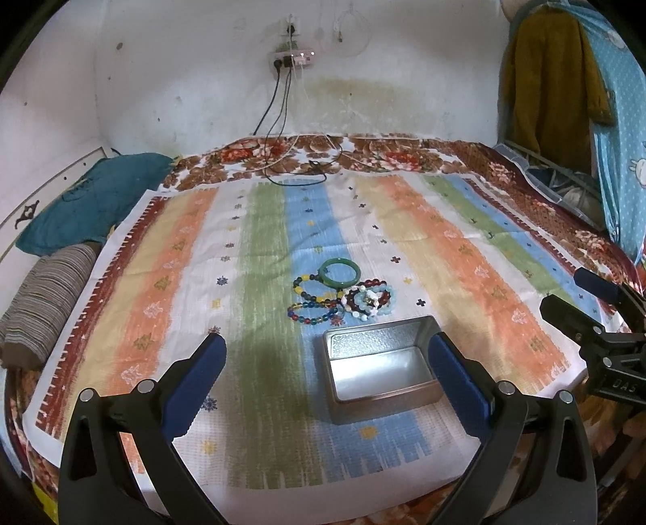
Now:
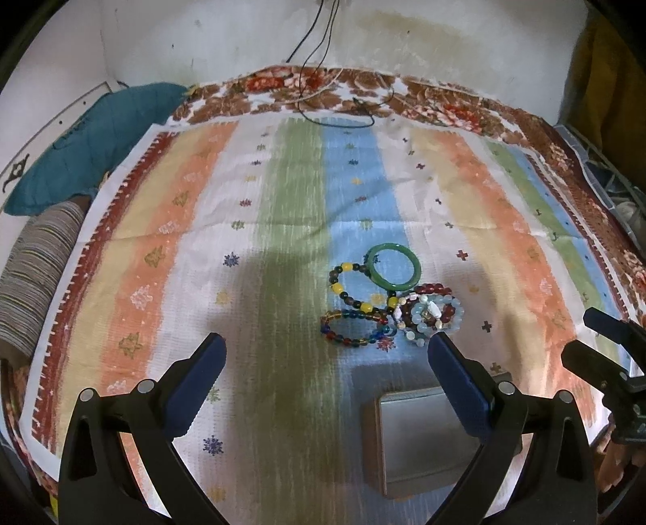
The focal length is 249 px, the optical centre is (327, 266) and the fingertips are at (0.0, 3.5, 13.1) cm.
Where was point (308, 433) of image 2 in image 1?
[281, 382]
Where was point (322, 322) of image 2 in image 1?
[288, 310]
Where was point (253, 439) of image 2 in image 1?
[239, 393]
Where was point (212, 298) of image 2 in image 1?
[208, 304]
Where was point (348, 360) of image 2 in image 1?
[309, 333]
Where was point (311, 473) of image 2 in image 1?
[285, 413]
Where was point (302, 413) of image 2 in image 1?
[276, 368]
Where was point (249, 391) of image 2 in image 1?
[236, 357]
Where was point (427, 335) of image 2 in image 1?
[368, 312]
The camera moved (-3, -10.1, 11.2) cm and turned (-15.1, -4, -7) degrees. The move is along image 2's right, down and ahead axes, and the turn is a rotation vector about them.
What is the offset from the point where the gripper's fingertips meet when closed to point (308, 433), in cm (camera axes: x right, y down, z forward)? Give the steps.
Match in image 1: (281, 382)
Lens distortion: too large to triangulate
Depth by eye ≈ 20.1 cm
Right of the camera ≈ -1.8 cm
Down from the camera ≈ 16.1 cm
From the fingertips = (right, down, depth) − fingertips = (-1.8, 16.1, 20.1) − (0.0, 3.5, 13.1) = (-1.8, 12.6, 7.0) cm
Between the fingers? no
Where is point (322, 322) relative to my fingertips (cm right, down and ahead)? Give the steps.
Match in image 1: (288, 310)
Lens distortion: small
Corrected for the turn = (288, 310) rotated by (15.1, 4, 7) degrees = (305, 240)
Parallax in y = 240 − 322 = -82 px
Pixels from centre = 240 − 266 = -26 px
Depth = (focal length × move down − pixels from centre × move ahead) ÷ parallax = (249 × (-10.1) − (-26) × 11.2) ÷ (-82) = (-2514.9 − (-291.2)) ÷ (-82) = -2223.7 ÷ (-82) = 27.1 cm
Right of the camera = (x − centre x) × depth ÷ focal length = (322 − 327) × 27.1 ÷ 249 = -0.5 cm
Down from the camera = (y − centre y) × depth ÷ focal length = (322 − 266) × 27.1 ÷ 249 = 6.1 cm
From the fingertips = (right, down, depth) − fingertips = (-0.5, 6.1, 27.1) − (0.0, 3.5, 13.1) = (-0.5, 2.6, 14.0) cm
Between the fingers? no
